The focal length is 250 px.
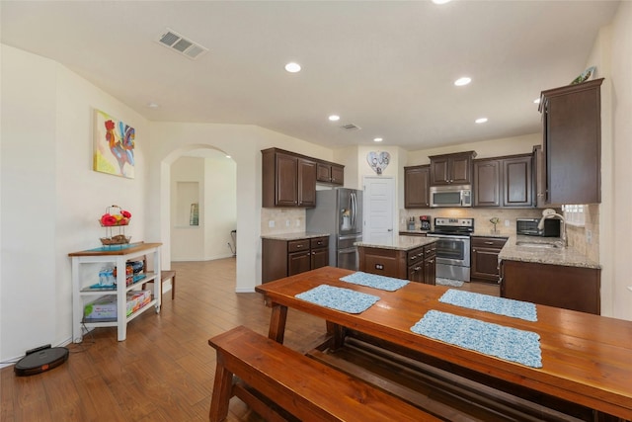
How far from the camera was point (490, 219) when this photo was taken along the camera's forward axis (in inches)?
201

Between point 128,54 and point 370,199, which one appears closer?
point 128,54

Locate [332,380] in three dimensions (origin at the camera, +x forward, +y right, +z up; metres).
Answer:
(1.31, 0.08, -0.87)

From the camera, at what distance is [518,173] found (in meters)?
4.62

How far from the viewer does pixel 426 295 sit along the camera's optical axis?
165 centimetres

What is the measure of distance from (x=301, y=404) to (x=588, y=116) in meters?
2.84

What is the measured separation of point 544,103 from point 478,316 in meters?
2.02

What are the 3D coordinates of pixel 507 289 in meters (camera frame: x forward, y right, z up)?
(2.41, 1.81, -0.74)

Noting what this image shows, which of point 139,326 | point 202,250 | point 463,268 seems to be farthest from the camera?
point 202,250

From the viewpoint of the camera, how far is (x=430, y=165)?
5.55m

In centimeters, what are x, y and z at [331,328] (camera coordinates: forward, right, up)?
(231, 14, -107)

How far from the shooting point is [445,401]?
168 centimetres

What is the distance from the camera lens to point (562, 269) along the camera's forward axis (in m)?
2.16

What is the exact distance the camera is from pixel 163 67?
251 centimetres

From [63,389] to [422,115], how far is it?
15.8 ft

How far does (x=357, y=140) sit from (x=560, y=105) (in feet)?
11.2

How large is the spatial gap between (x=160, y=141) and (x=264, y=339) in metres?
3.68

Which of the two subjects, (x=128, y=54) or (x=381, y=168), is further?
(x=381, y=168)

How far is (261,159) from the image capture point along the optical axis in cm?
430

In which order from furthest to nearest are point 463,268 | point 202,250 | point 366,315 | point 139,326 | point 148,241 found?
point 202,250
point 463,268
point 148,241
point 139,326
point 366,315

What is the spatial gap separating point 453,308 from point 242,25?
95.6 inches

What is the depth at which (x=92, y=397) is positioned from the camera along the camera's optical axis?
1.81m
